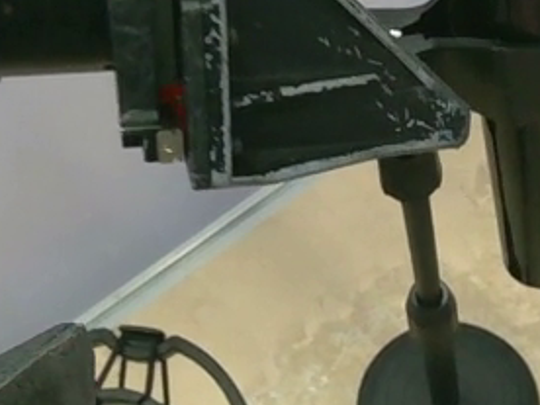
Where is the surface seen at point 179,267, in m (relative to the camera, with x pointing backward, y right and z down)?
(-0.662, -0.069, 0.050)

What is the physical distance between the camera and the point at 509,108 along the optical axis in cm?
25.6

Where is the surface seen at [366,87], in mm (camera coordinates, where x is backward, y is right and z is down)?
(-233, 27, -32)

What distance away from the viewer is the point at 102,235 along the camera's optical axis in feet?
2.20

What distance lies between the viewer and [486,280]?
0.56 metres

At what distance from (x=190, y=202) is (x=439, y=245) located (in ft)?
0.70

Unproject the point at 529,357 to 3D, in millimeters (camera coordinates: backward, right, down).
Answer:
(-514, 162, 96)

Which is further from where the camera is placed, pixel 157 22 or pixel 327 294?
pixel 327 294

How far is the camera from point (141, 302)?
2.104ft

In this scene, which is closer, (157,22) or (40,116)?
(157,22)

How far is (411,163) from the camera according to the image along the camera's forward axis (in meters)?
0.32

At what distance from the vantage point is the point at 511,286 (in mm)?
549

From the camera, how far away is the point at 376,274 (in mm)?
588

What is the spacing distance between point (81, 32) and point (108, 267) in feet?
1.59

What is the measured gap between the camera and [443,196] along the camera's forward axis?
2.007 feet

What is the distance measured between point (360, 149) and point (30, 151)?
40.7 cm

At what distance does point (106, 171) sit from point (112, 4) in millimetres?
440

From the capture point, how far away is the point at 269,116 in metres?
0.23

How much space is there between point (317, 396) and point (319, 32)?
14.27 inches

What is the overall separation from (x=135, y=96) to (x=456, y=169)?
0.44 m
